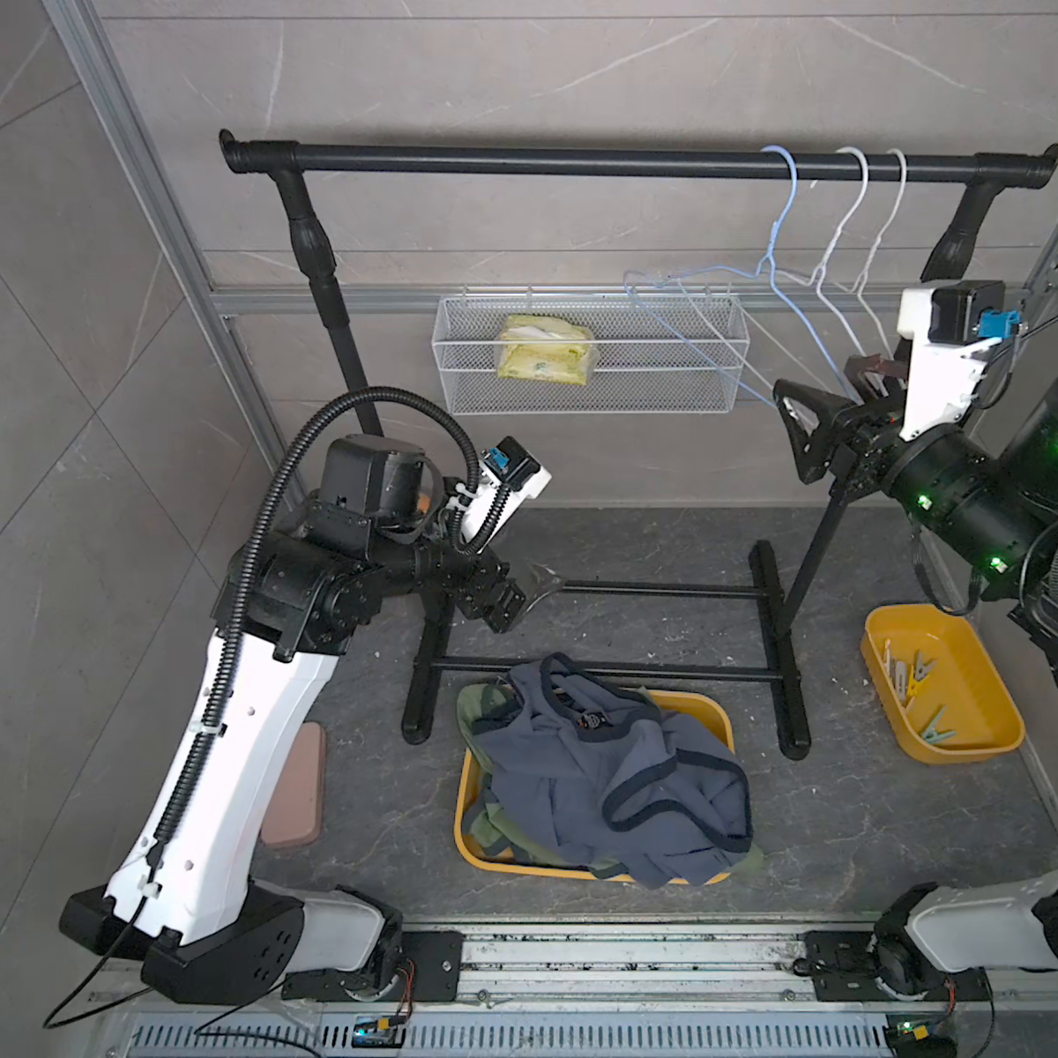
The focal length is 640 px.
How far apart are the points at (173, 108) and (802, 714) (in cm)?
113.0
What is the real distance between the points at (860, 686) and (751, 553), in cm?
29.1
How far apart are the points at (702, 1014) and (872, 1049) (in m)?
0.186
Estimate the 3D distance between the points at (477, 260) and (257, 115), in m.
0.299
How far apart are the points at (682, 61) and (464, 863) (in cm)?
95.8
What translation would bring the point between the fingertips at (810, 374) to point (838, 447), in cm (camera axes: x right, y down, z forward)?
-0.4, 6.8, -6.3
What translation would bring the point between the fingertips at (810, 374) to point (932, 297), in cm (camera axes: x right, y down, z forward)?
2.8, -1.0, -11.9
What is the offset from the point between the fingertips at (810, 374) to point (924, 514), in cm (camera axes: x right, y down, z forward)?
4.6, 11.4, -7.8
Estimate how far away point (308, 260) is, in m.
0.579
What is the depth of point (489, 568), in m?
0.525
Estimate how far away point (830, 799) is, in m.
0.884
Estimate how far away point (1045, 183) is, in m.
0.506
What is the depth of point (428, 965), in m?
0.747
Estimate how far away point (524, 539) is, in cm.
119.8
